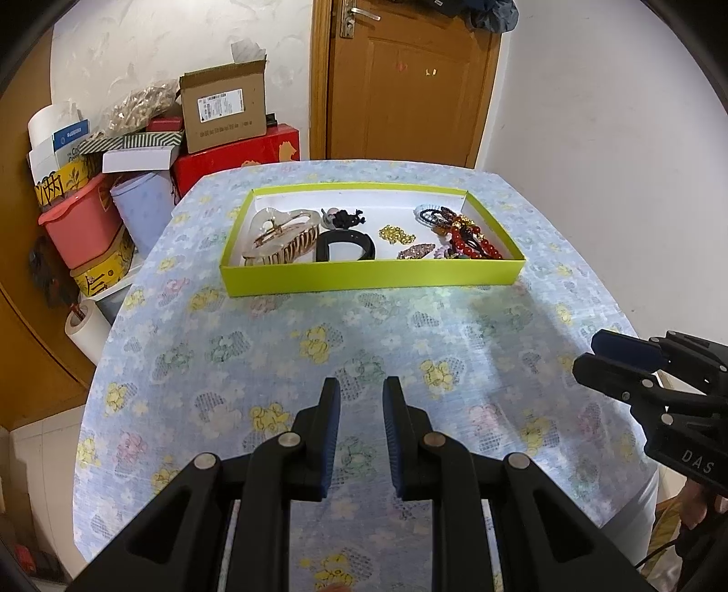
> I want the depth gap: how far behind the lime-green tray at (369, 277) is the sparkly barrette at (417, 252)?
4.5cm behind.
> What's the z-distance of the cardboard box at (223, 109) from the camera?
Close to 55.9cm.
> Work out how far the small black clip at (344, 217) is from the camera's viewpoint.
28.5cm.
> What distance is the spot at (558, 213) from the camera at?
It's 103.7cm away.
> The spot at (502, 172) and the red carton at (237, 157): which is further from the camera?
The spot at (502, 172).
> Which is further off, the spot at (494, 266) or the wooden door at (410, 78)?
the wooden door at (410, 78)
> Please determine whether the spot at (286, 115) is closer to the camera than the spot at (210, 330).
no
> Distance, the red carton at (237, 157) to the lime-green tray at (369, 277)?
About 72.4cm.
